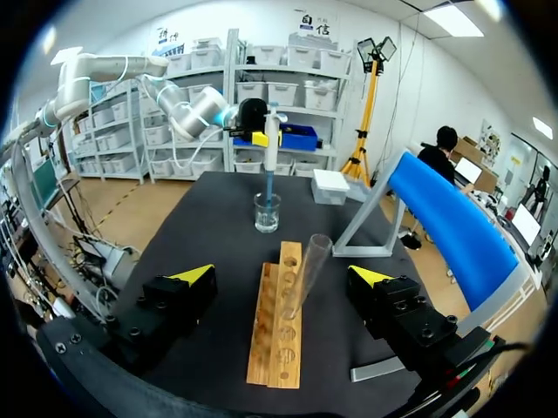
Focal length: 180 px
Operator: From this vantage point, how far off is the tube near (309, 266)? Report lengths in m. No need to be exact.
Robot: ~0.16 m
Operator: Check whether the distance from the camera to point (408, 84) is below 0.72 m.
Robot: no
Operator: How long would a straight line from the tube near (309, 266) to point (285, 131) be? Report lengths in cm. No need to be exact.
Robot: ~196 cm
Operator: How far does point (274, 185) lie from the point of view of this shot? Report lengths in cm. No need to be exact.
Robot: ~67 cm
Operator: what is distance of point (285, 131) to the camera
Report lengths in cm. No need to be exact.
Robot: ~192 cm
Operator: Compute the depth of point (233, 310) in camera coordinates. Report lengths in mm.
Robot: ~279 mm
